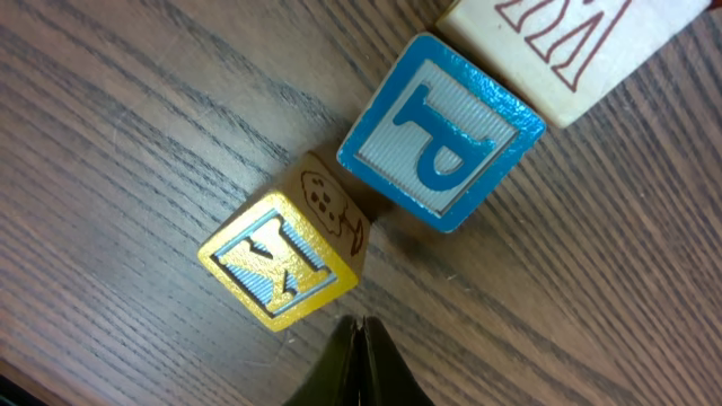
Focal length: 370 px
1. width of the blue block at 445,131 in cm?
3.0
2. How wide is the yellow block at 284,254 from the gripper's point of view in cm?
4.0
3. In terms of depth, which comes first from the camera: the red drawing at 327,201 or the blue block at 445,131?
blue block
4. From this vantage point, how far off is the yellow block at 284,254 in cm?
8.5
